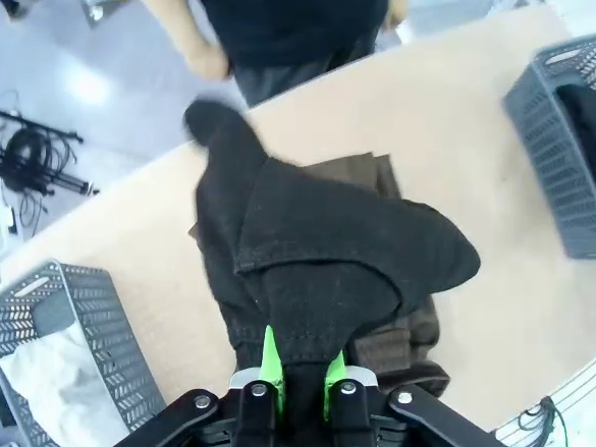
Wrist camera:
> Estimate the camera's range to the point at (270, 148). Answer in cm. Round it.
The camera is 52 cm from the point at (270, 148).
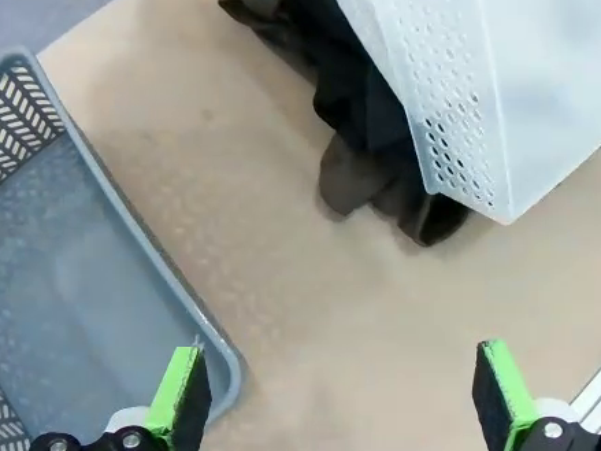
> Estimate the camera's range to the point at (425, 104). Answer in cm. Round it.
The camera is 30 cm from the point at (425, 104).
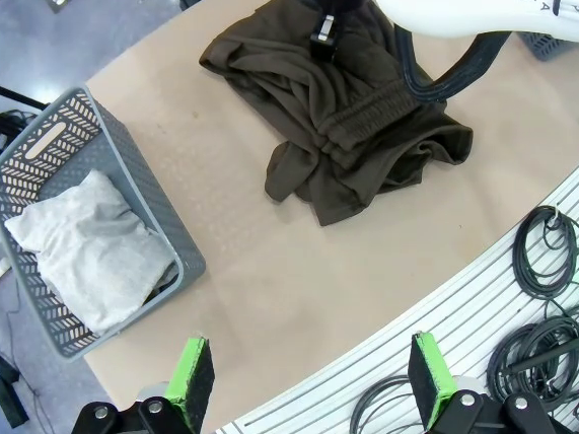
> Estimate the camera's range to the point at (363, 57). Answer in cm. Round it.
The camera is 45 cm from the point at (363, 57).
